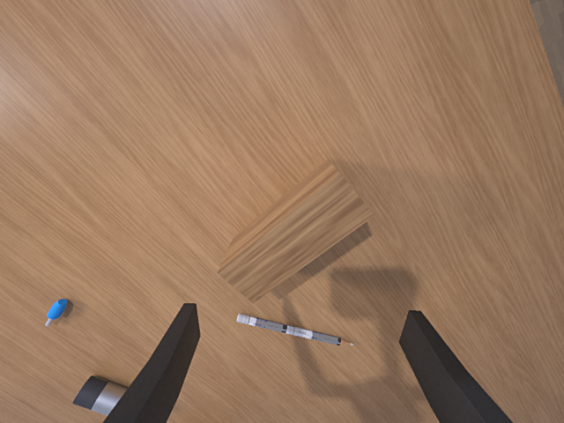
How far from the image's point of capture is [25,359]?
267mm

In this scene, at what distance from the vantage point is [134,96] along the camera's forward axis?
0.17 m

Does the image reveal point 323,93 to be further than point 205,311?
No

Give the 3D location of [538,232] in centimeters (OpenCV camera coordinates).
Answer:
(20.8, 1.7, 19.7)

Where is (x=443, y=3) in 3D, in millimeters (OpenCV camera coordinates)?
(96, -124, 145)

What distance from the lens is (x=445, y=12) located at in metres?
0.15

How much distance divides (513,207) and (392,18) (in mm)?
166

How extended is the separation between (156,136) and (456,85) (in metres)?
0.21

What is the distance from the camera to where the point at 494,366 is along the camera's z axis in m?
0.25

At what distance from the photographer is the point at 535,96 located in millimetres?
162

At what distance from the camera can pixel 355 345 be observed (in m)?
0.25

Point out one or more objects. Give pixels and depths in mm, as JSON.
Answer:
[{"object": "pencil", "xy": [292, 330], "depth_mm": 234}, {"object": "plug", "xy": [56, 310], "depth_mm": 227}, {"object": "block", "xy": [293, 232], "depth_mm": 148}, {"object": "battery", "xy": [99, 395], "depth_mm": 257}]

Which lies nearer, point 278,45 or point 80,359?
point 278,45

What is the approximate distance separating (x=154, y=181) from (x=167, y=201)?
0.058 ft

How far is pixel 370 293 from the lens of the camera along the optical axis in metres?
0.22

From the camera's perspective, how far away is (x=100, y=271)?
22.2 cm

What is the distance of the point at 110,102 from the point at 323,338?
26.3 centimetres

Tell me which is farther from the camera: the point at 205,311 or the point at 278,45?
the point at 205,311
